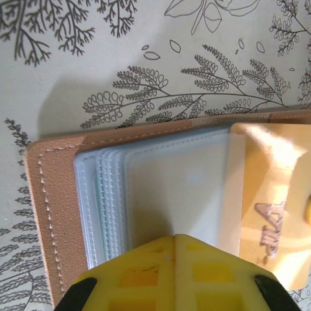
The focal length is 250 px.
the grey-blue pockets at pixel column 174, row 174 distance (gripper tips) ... 1.1 inches
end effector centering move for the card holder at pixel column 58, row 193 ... Left 1.4 inches, then up 1.1 inches
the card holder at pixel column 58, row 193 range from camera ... 3.0 inches
